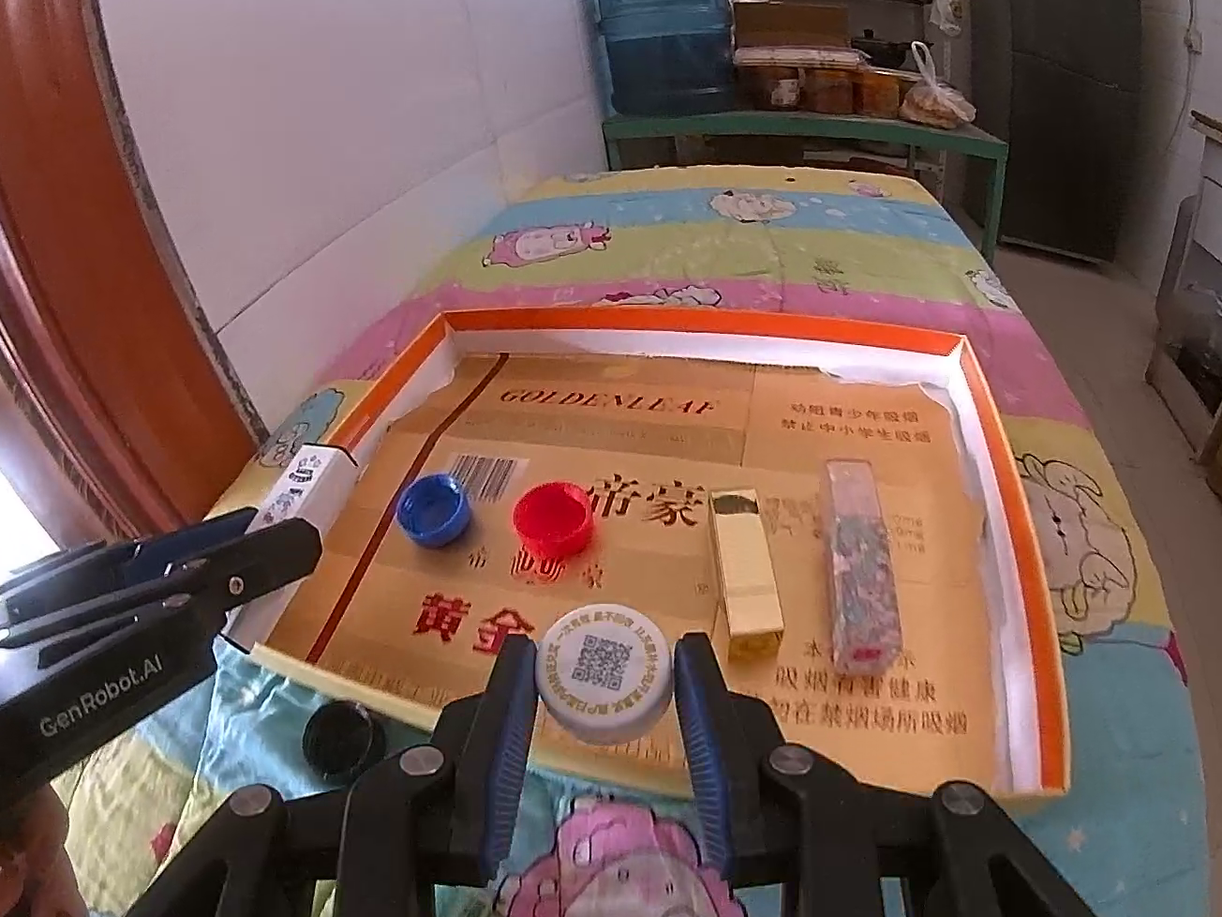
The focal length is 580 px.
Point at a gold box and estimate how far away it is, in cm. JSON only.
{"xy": [742, 555], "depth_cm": 18.7}
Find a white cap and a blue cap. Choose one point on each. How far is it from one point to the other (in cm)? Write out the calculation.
White cap: at (602, 660), depth ≈ 11.6 cm
Blue cap: at (435, 512), depth ≈ 23.7 cm
Difference in the image plane ≈ 7.7 cm
Depth difference = 23.7 − 11.6 = 12.1 cm
Distance = √(difference in the image plane² + depth difference²) = √(7.7² + 12.1²) = 14.3 cm
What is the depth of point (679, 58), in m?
0.862
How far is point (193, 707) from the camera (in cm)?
18.9
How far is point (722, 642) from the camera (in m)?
0.186
